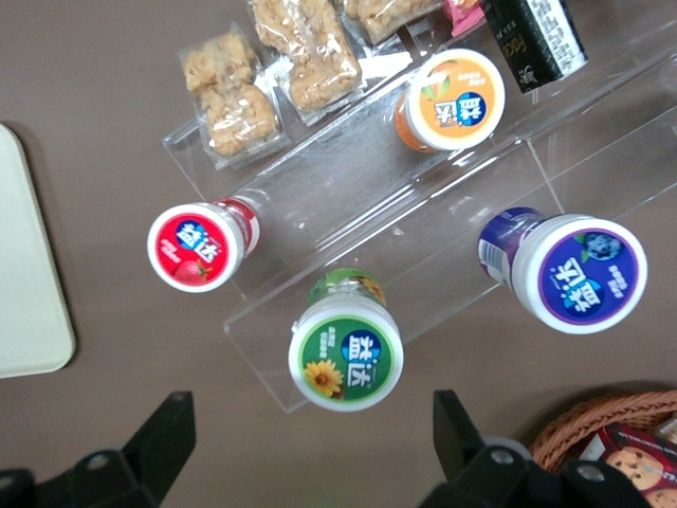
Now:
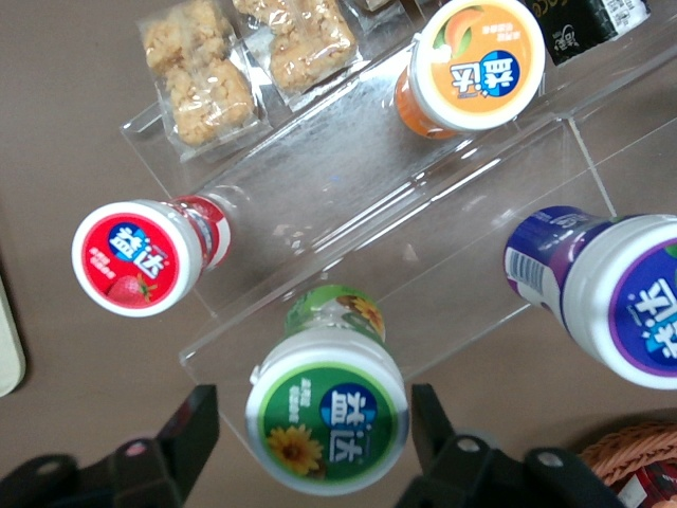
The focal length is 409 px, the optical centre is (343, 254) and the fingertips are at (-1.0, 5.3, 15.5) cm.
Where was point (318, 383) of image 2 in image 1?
[340, 330]
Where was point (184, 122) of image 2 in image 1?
[219, 137]
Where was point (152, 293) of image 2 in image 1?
[208, 274]
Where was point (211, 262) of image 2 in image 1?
[246, 252]
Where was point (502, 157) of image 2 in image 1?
[478, 168]
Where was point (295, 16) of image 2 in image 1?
[311, 49]
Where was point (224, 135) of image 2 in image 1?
[252, 148]
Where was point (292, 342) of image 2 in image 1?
[320, 303]
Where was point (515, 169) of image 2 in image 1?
[486, 179]
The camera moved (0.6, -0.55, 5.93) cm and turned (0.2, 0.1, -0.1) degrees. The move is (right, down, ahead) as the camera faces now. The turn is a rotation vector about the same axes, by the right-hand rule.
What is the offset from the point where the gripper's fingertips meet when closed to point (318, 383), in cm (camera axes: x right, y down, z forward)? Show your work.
Same point in image 1: (340, 330)
Lens distortion: small
Without the rotation = (340, 330) rotated by (-0.2, -0.1, 0.1) degrees = (339, 331)
Parallax in y = 331 - 383 = -52 px
Pixels from centre = 331 - 254 = 77 px
Depth = (focal length · move down - pixels from centre · move ahead) / parallax = (409 · (-0.55) - 77 · 5.93) / (-52) = (-224.95 - 456.61) / (-52) = -681.56 / (-52) = 13.1 cm
Right of the camera = (x - centre x) · depth / focal length = (318 - 343) · 13.1 / 409 = -0.8 cm
Down from the camera = (y - centre y) · depth / focal length = (383 - 254) · 13.1 / 409 = 4.1 cm
From the fingertips = (right, down, depth) - fingertips = (-0.8, 4.1, 13.1) - (-1.0, 5.3, 15.5) = (0.2, -1.2, -2.4) cm
Is that point where the fingertips would close? maybe
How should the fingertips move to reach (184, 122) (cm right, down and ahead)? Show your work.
Same point in image 1: (219, 137)
Lens distortion: small
Without the rotation = (219, 137) rotated by (-0.2, -0.1, 0.1) degrees = (219, 138)
Parallax in x = 219 - 184 = 35 px
Pixels from centre = 219 - 343 = -124 px
Depth = (focal length · move right - pixels from centre · move ahead) / parallax = (409 · 0.6 - (-124) · 5.93) / 35 = (245.4 - (-735.32)) / 35 = 980.72 / 35 = 28.0 cm
Right of the camera ≈ -11.0 cm
Down from the camera ≈ -9.2 cm
From the fingertips = (right, down, depth) - fingertips = (-11.0, -9.2, 28.0) - (-1.0, 5.3, 15.5) = (-10.0, -14.5, 12.5) cm
Is that point where the fingertips would close? no
